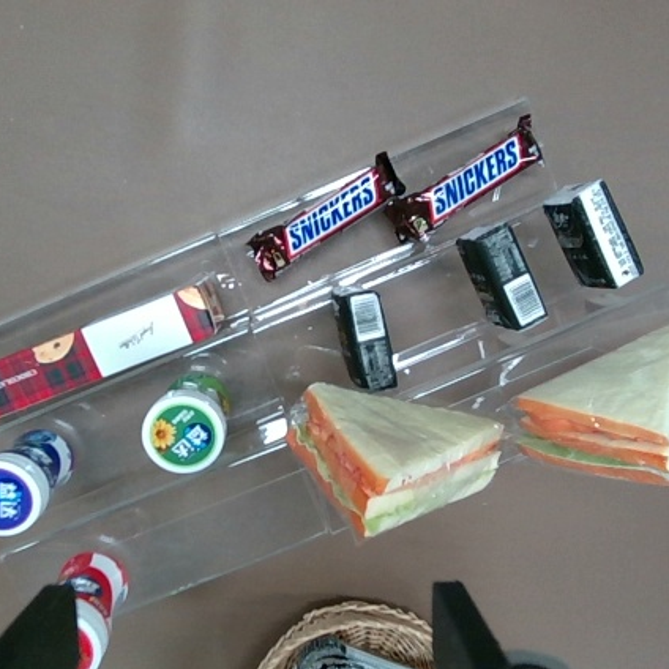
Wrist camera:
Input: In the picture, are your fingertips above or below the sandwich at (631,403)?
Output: below
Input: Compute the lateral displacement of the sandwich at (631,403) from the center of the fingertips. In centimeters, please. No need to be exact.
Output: 20 cm to the right
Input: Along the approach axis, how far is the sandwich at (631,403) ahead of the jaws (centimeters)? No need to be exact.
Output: about 20 cm
